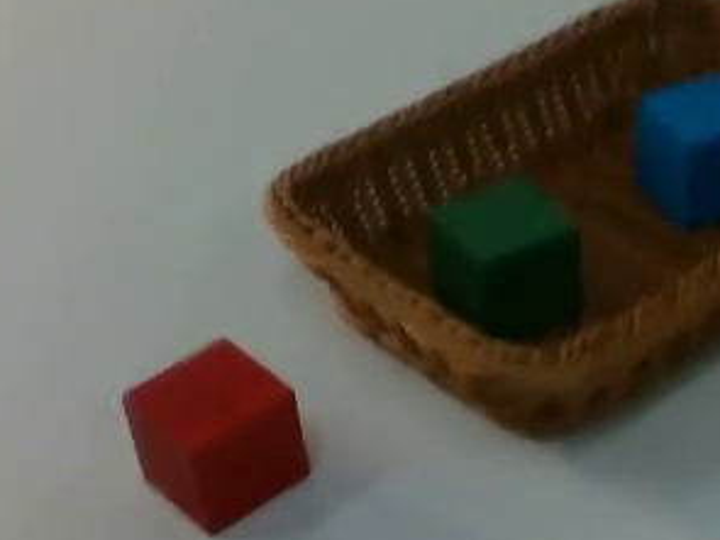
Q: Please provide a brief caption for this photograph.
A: Coloured cubes rest in and beside a brown woven basket.
Q: camera to pixel (x=611, y=362) distance pls
A: Its depth is about 0.555m.
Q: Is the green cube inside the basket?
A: Yes, the green cube is inside the basket.
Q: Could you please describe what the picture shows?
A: The picture shows a brown woven basket holding a green cube and a blue cube, with a red cube lying outside it on a pale surface.
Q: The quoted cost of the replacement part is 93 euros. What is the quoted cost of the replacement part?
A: The quoted cost of the replacement part is 93 euros.
